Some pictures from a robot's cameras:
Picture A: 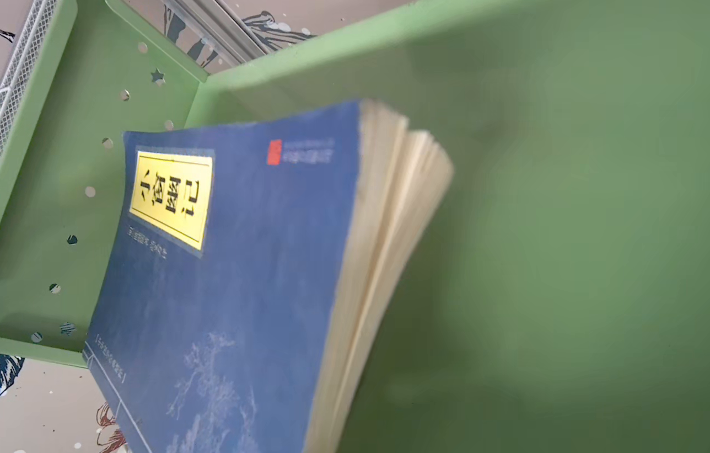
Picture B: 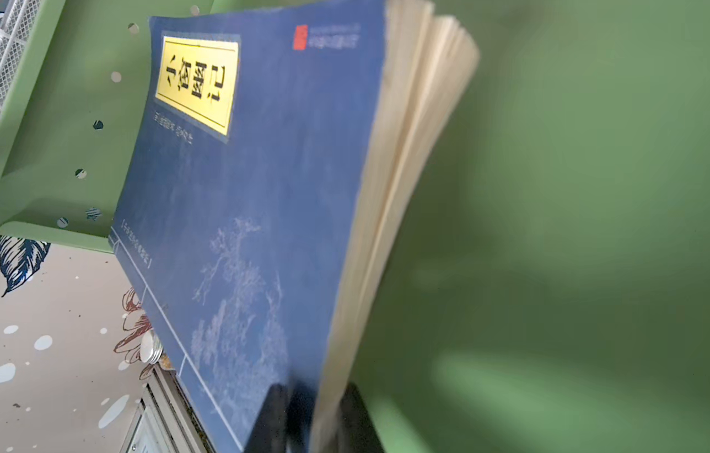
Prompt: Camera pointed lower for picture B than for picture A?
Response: yes

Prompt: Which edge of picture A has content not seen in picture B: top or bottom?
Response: top

